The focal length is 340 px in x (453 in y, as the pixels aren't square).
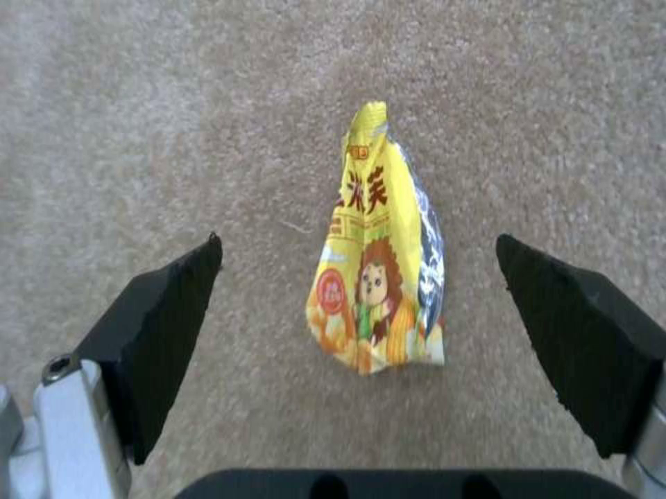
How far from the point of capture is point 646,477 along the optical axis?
0.071m

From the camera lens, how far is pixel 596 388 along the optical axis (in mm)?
82

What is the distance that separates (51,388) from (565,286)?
0.123m

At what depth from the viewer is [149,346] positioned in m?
0.082

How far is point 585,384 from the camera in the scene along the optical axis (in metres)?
0.085

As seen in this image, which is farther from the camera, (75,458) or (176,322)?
(176,322)

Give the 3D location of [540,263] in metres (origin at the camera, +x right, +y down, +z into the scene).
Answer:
(0.063, 0.003, 0.102)

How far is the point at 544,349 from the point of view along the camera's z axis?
100mm

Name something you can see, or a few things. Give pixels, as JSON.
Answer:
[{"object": "yellow snack wrapper", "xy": [378, 277]}]

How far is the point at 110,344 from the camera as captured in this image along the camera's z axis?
0.245 feet

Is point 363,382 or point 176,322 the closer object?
point 176,322

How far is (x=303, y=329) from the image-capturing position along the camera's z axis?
0.773 ft

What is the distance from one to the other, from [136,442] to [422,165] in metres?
0.190

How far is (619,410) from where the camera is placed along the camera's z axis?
76mm

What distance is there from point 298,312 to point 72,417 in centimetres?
17.5

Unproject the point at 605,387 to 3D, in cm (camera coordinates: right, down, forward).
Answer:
(6.4, 2.5, 7.9)
